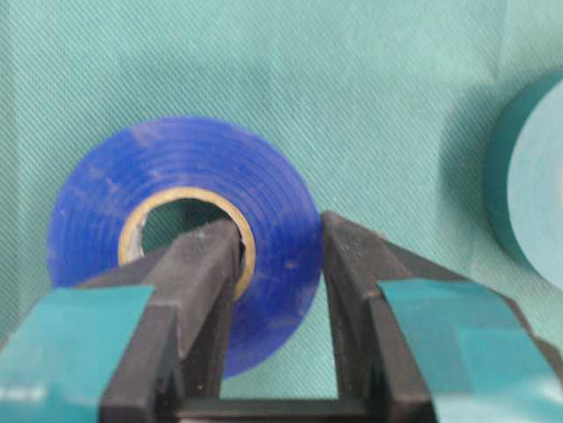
camera-to-blue tape roll located at <180, 226> distance: 167mm
camera-to-spot at pixel <473, 232> distance: 175mm
camera-to-spot at pixel <458, 90> distance: 167mm
camera-to-spot at pixel <317, 195> distance: 170mm
camera-to-spot at pixel <497, 175> distance: 164mm
camera-to-spot at pixel <16, 261> distance: 168mm
depth to the spot at pixel <257, 70>: 163mm
